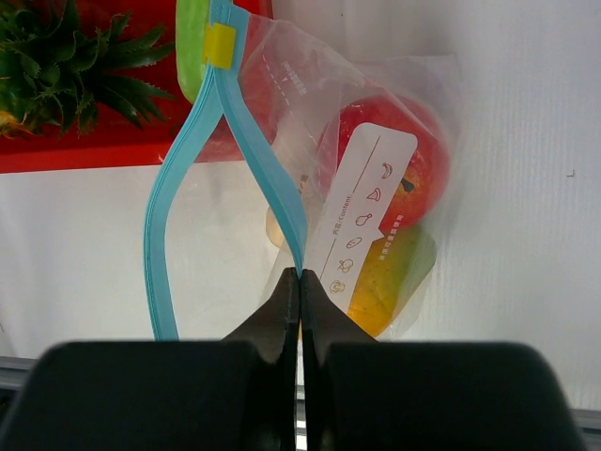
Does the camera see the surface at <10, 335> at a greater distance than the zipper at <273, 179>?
Yes.
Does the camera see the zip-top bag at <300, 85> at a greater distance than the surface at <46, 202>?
No.
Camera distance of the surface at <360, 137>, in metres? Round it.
0.21 metres.
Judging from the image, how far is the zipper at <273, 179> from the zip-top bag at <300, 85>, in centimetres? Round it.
12 centimetres.
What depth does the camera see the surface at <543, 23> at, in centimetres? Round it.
22 centimetres.
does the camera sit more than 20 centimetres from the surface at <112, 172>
Yes.
